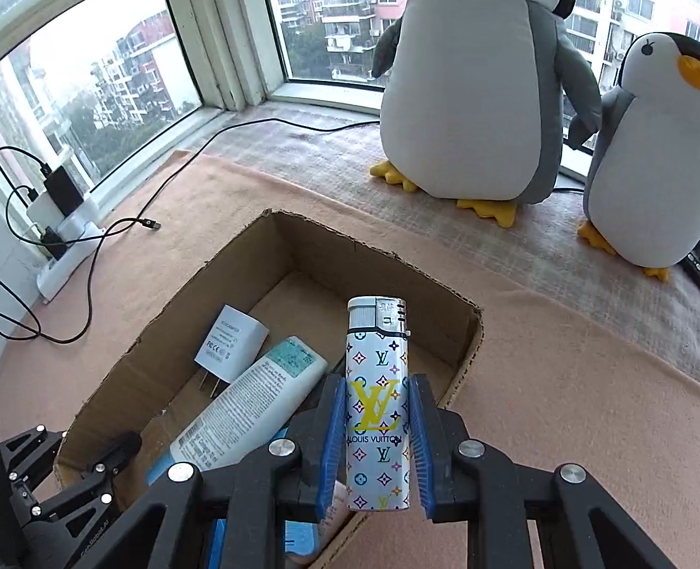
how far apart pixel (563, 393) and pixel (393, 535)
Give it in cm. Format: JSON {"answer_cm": 14.3}
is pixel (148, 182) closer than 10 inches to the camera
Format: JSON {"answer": false}
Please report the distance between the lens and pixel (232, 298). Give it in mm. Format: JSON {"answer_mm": 235}
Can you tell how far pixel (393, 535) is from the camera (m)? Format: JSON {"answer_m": 0.153}
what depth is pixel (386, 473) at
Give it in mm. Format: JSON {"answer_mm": 99}
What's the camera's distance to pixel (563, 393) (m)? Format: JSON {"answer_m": 0.182}
